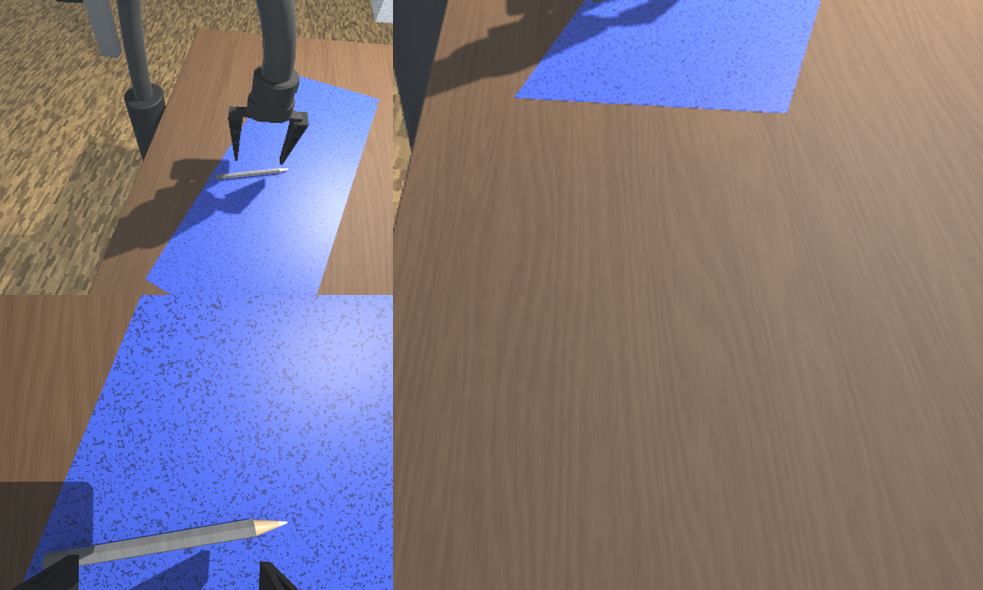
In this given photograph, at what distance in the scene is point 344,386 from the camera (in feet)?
0.486

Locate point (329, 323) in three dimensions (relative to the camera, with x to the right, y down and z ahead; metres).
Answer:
(0.071, -0.063, 0.146)

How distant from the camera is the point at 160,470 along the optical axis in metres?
0.156

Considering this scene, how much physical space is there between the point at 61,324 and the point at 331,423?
158mm

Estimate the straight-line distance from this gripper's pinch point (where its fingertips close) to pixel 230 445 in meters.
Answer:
0.074

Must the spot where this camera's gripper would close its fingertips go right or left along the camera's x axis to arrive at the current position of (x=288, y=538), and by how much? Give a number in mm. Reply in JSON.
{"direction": "right", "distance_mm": 63}

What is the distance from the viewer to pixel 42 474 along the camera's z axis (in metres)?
0.159

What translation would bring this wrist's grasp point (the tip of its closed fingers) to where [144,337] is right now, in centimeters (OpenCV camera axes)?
(-1.7, -11.3, 3.7)

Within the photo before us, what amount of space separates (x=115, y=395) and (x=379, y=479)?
0.502 ft

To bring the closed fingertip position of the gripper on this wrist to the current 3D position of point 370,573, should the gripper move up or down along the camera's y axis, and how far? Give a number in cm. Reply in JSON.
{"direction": "down", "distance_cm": 1.8}

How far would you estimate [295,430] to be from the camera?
15.1 cm

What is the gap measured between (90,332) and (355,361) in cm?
14.4

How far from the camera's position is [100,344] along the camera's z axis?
15.2 centimetres

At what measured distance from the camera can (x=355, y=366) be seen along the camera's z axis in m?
0.147

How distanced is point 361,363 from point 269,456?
69 millimetres

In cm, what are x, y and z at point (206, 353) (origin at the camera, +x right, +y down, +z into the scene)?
(0.5, -4.9, 14.9)

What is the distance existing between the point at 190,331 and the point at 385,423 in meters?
0.117

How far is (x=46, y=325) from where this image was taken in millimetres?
152

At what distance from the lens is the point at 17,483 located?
0.160 m

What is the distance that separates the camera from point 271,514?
155 mm

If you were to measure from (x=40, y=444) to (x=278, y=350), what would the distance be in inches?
5.63

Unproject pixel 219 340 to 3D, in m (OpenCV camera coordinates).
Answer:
(0.012, -0.055, 0.149)
